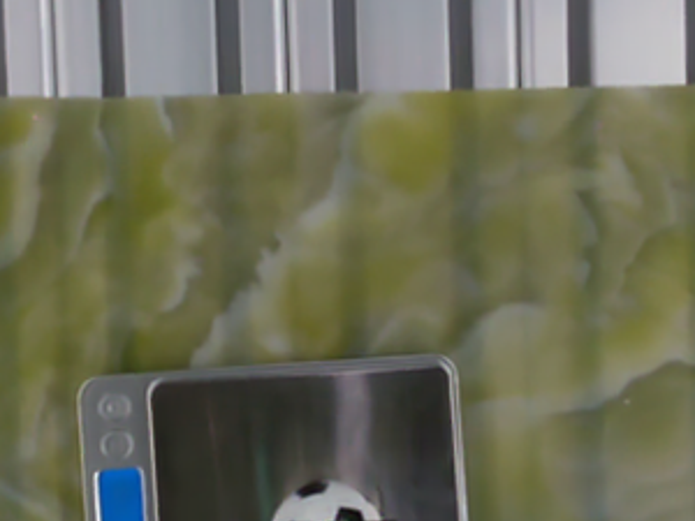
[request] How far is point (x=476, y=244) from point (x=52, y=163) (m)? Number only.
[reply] 0.151
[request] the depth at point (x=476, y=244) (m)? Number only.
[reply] 0.367
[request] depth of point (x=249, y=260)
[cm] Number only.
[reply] 36.6
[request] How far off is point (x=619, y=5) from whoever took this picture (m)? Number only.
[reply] 0.368
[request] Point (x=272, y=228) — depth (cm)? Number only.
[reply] 36.6
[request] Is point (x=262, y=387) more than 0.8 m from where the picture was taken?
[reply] nope
